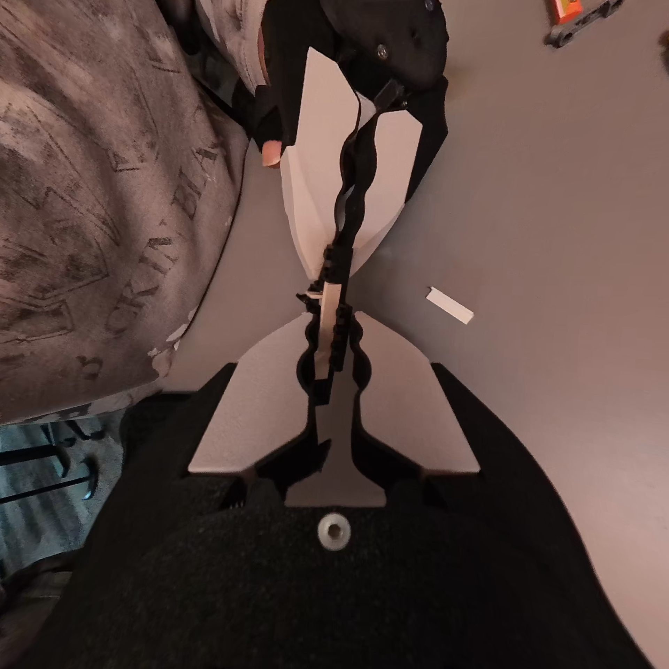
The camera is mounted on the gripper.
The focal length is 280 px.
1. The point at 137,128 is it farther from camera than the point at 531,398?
Yes.
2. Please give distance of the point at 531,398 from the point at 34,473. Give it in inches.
~131.9 inches
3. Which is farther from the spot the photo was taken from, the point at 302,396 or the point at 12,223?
The point at 12,223 is more distant.
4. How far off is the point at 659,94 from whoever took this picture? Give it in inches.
About 6.0 inches from the camera.
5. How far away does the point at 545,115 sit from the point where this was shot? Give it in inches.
Estimated at 7.0 inches.
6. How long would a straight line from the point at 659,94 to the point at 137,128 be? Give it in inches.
13.4 inches or so.
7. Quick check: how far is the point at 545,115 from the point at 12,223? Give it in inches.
13.8 inches or so.
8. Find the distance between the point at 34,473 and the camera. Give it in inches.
86.2 inches or so.
